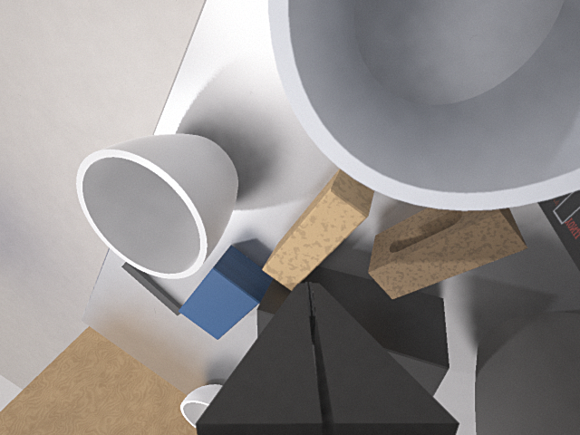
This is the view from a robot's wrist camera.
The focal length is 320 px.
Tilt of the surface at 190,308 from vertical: 90 degrees
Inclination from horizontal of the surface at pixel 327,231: 0 degrees
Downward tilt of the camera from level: 52 degrees
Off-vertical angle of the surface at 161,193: 18 degrees
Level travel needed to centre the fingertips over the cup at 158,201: 9 centimeters
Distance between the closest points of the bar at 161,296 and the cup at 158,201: 10 centimeters
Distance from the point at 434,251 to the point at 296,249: 7 centimeters
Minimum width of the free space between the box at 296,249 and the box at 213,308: 3 centimeters
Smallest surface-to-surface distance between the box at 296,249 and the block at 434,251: 2 centimeters
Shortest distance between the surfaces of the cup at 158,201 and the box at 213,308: 2 centimeters
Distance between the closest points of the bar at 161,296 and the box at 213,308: 3 centimeters
